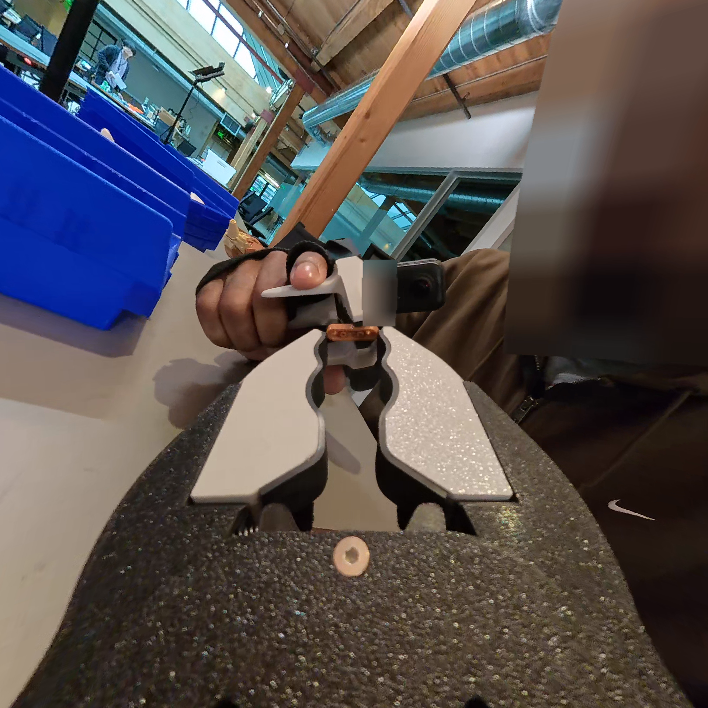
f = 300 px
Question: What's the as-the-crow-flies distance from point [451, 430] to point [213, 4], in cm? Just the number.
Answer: 756.0

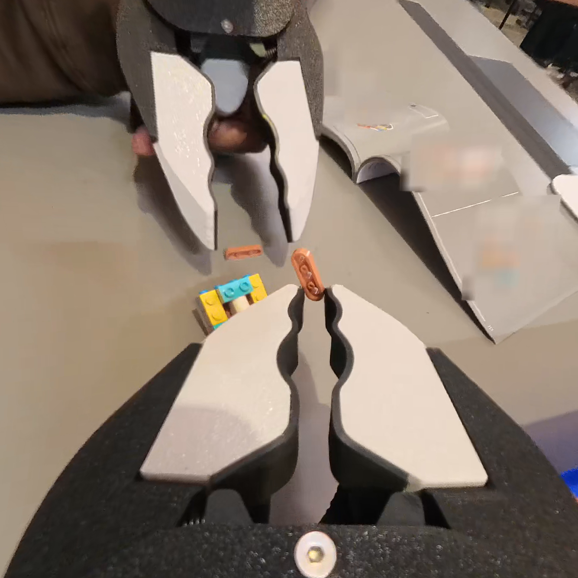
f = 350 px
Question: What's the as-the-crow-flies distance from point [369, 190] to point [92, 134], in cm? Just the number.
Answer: 21.5

